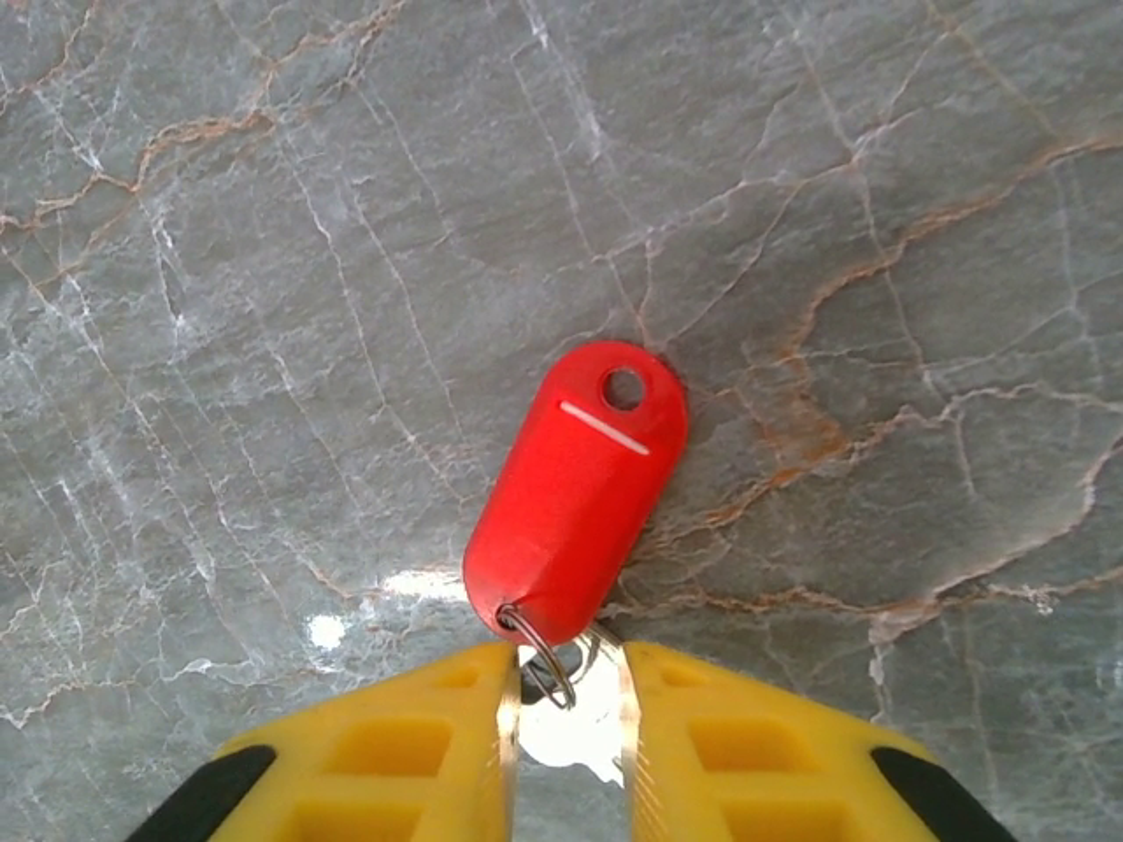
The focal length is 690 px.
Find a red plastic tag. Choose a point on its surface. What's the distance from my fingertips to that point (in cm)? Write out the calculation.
Where the fingertips would meet: at (571, 673), depth ~ 9.3 cm
Red plastic tag: at (576, 490), depth ~ 9.5 cm
Ahead = object depth - fingertip depth = 9.5 - 9.3 = 0.2 cm
Right of the fingertips ~ 0.1 cm
Down from the fingertips ~ -2.5 cm
Straight-line distance = sqrt(ahead**2 + right**2 + down**2) = sqrt(0.2**2 + 0.1**2 + (-2.5)**2) = 2.5 cm
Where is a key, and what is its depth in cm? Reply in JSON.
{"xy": [578, 728], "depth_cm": 10.9}
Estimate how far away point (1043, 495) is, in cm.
8.3
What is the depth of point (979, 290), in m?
0.08
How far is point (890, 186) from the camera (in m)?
0.08
